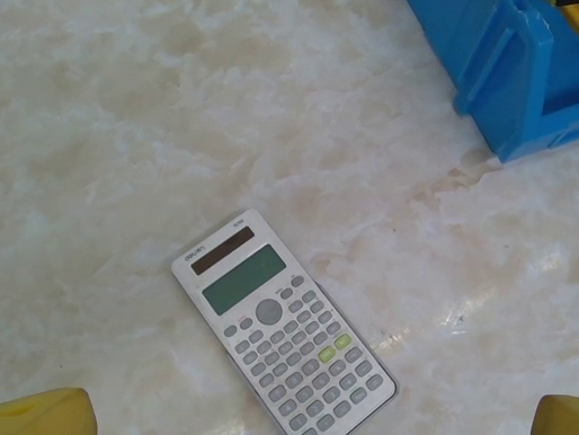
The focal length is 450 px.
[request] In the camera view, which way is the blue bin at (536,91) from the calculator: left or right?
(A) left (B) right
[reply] B
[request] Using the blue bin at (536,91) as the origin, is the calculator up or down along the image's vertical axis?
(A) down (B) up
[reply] A
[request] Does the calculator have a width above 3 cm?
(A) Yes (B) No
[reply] A
